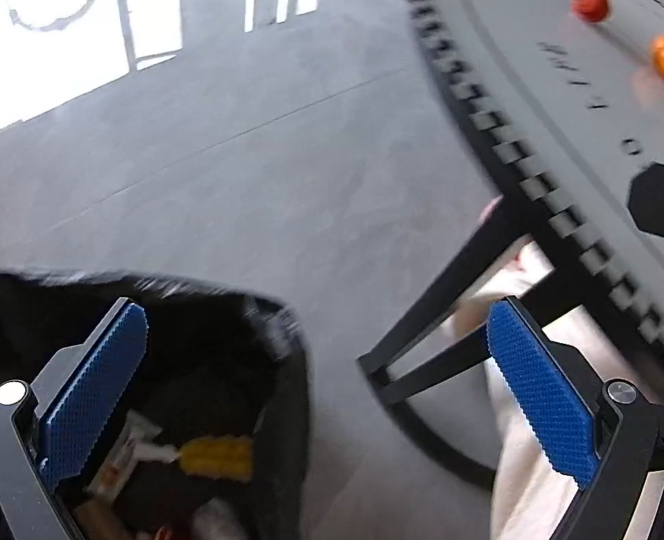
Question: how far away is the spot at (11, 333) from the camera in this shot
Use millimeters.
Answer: Roughly 318 mm from the viewpoint.

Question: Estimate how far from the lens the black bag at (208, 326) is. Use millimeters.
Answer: Close to 364 mm.

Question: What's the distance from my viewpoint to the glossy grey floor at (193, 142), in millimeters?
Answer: Somewhere near 664 mm.

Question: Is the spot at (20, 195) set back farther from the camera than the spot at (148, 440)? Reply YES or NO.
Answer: YES

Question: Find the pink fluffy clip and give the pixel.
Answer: I don't see the pink fluffy clip anywhere in the frame.

